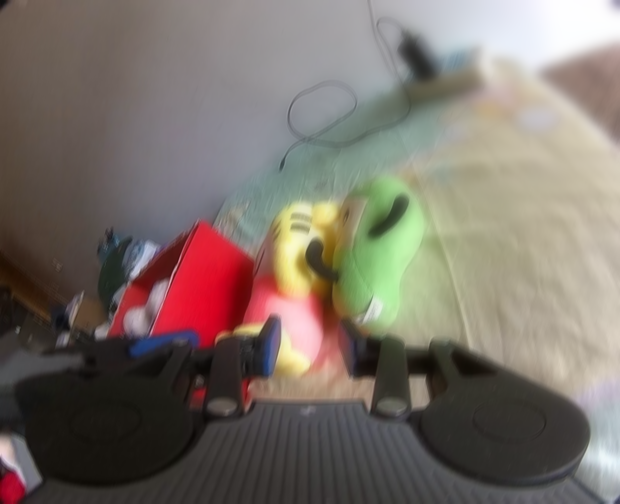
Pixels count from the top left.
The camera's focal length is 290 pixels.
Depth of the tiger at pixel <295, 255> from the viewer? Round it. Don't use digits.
Twenty-three centimetres
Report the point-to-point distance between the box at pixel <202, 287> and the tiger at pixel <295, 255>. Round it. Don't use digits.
Thirteen centimetres
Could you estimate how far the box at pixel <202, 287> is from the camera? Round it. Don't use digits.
Thirty centimetres
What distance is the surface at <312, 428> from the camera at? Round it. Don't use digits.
Five centimetres
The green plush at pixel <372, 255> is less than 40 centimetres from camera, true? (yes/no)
Yes
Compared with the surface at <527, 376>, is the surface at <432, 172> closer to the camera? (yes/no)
No
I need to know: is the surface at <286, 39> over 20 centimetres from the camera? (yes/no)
Yes
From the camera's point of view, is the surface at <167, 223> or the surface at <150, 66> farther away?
The surface at <167, 223>
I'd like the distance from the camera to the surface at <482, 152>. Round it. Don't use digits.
Twenty-six centimetres
